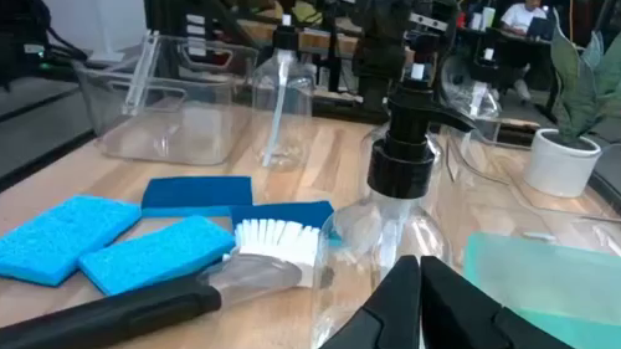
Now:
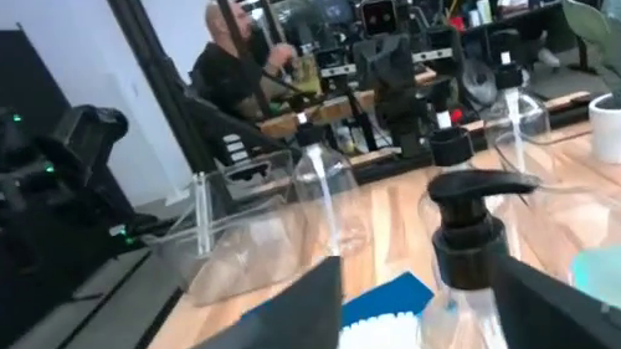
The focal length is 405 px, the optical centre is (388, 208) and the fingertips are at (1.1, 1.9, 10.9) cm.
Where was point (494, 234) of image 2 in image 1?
[425, 156]
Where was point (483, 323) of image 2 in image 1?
[386, 232]
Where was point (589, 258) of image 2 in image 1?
[483, 239]
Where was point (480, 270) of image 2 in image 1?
[404, 180]
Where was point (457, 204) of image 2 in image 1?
[404, 120]
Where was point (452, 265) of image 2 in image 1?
[382, 168]
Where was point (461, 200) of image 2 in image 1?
[408, 118]
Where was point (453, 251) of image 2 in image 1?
[388, 156]
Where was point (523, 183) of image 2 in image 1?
[466, 124]
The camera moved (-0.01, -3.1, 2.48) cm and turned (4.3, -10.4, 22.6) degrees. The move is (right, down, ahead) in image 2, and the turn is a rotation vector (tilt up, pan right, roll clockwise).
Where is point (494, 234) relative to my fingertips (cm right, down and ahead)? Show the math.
In image 1: (425, 156)
Lens distortion: small
With the camera's turn undone = (425, 156) rotated by (-4.3, 10.4, -22.6) degrees = (481, 160)
Disparity in y = 160 - 234 = -74 px
Pixels from centre = 160 - 208 = -48 px
Depth = (focal length * move down - pixels from centre * move ahead) / disparity = (405 * (-3.1) - (-48) * 2.48) / (-74) = (-1255.5 - (-119.04)) / (-74) = -1136.46 / (-74) = 15.4 cm
Right of the camera = (x - centre x) * depth / focal length = (494 - 388) * 15.4 / 405 = 4.0 cm
Down from the camera = (y - centre y) * depth / focal length = (234 - 208) * 15.4 / 405 = 1.0 cm
From the fingertips = (right, down, depth) - fingertips = (4.0, 1.0, 15.4) - (1.1, 1.9, 10.9) = (2.9, -0.9, 4.5) cm
Would closing now pinch that exact spot? no
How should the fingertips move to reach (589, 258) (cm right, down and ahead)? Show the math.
In image 1: (483, 239)
Lens distortion: small
With the camera's turn undone = (483, 239) rotated by (-4.3, 10.4, -22.6) degrees = (575, 215)
Disparity in y = 215 - 258 = -43 px
Pixels from centre = 215 - 208 = 7 px
Depth = (focal length * move down - pixels from centre * move ahead) / disparity = (405 * (-3.1) - 7 * 2.48) / (-43) = (-1255.5 - 17.36) / (-43) = -1272.86 / (-43) = 29.6 cm
Right of the camera ≈ 14.8 cm
Down from the camera ≈ 3.8 cm
From the fingertips = (right, down, depth) - fingertips = (14.8, 3.8, 29.6) - (1.1, 1.9, 10.9) = (13.7, 1.9, 18.7) cm
Would closing now pinch that exact spot? no
